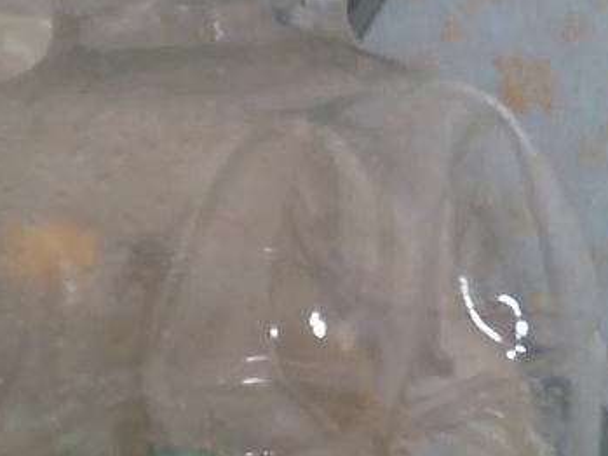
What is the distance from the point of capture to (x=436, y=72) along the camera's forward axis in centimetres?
60.0

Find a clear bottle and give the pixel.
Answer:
(244, 345)

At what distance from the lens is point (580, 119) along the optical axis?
1.796 feet

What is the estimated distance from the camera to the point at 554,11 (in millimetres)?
525

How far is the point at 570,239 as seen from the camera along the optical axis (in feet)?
1.944

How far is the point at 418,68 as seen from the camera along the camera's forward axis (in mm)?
604

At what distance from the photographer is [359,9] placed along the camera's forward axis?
593 mm
